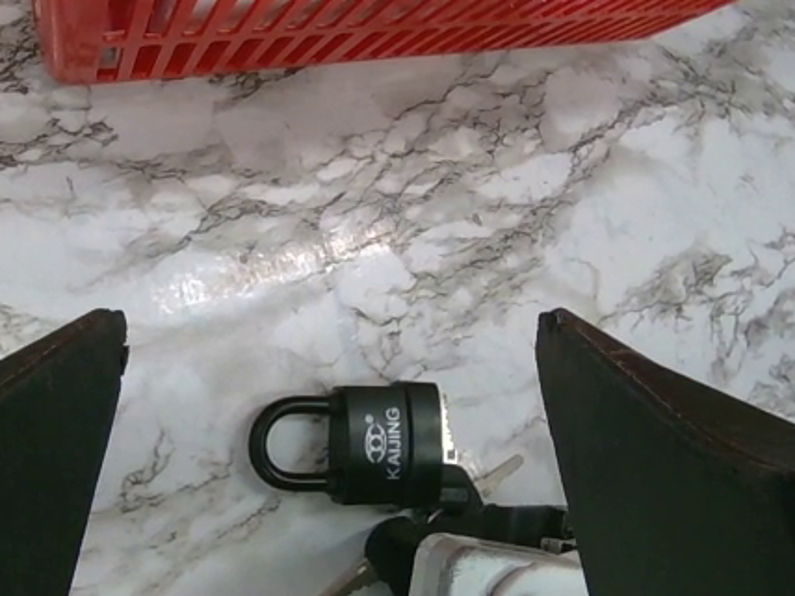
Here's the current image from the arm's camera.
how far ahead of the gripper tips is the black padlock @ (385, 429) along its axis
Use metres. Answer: 0.062 m.
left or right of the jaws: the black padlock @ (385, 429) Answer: Right.
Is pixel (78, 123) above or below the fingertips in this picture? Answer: Above.
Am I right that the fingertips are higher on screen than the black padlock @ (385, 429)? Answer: Yes.
